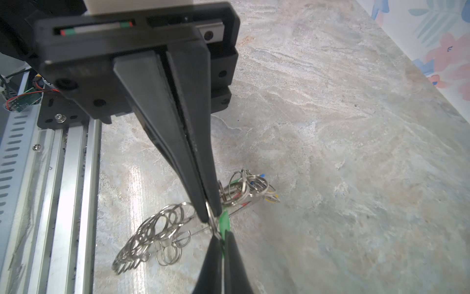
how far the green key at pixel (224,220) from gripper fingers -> 0.011 m
